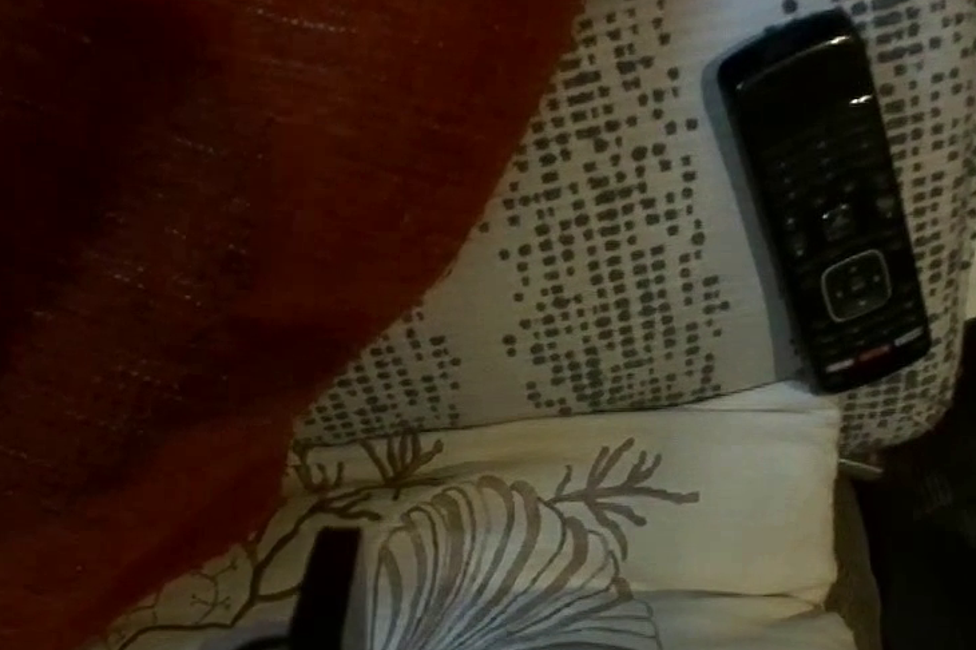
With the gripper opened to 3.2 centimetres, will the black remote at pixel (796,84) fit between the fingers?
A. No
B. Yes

A

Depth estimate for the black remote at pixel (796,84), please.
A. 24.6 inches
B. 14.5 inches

B

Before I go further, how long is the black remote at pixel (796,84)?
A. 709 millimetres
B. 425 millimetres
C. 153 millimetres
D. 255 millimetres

C

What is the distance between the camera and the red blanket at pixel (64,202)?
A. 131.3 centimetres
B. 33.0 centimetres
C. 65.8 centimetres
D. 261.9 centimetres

B

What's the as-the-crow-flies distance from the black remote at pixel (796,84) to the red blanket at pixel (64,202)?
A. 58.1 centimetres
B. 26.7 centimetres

B

